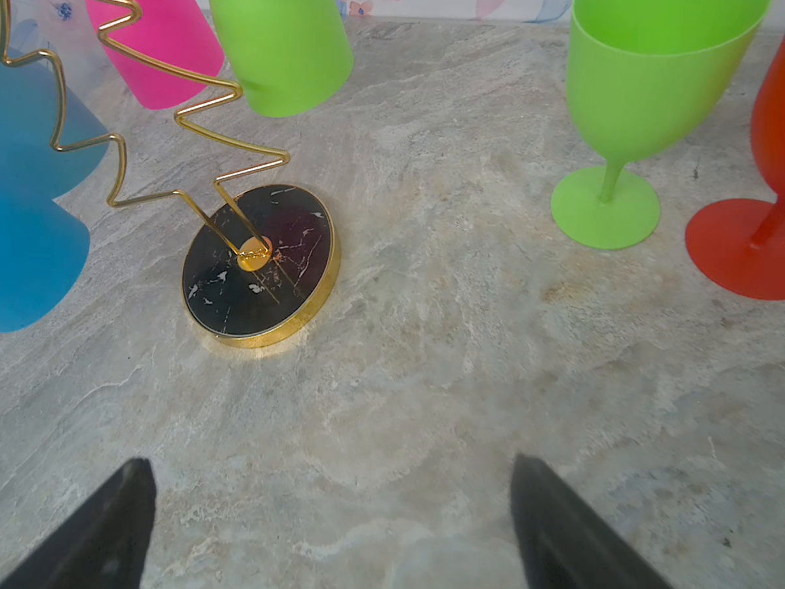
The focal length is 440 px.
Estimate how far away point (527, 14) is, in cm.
50.3
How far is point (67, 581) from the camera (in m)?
0.07
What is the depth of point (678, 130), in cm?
24.0
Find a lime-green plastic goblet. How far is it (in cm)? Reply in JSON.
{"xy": [673, 8], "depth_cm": 25.0}
